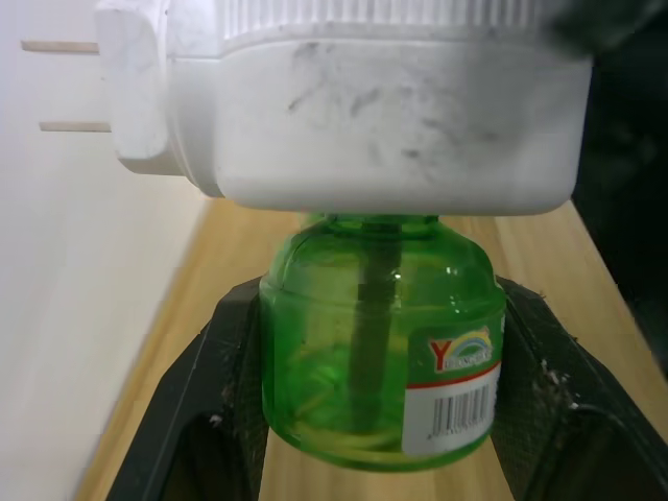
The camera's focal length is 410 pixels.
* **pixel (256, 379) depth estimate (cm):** 7
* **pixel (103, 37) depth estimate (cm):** 6
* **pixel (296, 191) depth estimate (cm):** 6
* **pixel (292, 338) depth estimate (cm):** 7
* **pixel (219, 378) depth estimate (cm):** 6
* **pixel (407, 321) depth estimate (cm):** 6
